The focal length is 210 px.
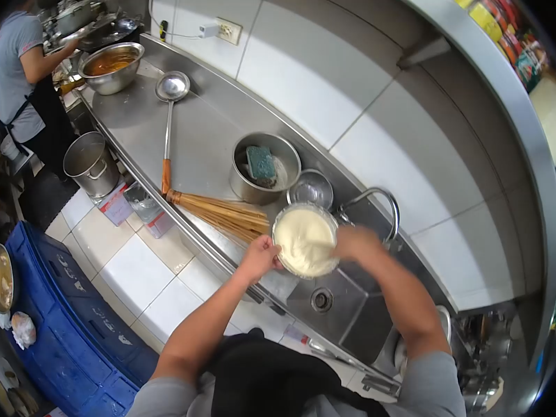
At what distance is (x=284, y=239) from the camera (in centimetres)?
56.8

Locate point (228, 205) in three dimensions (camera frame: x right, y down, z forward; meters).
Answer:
(-0.131, -0.008, 0.562)

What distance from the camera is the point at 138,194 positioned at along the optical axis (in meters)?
0.934

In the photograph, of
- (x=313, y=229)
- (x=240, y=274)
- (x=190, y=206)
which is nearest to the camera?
(x=240, y=274)

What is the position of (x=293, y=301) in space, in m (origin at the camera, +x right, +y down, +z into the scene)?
(0.068, 0.384, 0.827)

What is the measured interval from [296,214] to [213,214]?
0.751 feet

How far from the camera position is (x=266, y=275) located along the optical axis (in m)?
0.581

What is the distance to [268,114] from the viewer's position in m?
0.763

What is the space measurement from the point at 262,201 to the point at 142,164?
411mm

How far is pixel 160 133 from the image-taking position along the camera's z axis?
0.674m

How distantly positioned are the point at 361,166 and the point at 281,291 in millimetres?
426

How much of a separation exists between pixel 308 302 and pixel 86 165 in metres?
1.158

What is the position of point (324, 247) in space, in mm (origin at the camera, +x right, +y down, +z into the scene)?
(140, 116, 622)

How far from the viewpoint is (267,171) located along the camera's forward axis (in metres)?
0.634

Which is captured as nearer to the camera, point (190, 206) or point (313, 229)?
point (190, 206)

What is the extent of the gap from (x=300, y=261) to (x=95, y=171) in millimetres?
926

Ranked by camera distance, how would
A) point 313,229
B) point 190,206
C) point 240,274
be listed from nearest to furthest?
1. point 240,274
2. point 190,206
3. point 313,229

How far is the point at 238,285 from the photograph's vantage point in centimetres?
41.8

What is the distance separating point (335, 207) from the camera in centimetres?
69.8

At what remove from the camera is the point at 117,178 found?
89.4 cm

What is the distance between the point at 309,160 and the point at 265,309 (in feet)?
3.604

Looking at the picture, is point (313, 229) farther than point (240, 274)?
Yes
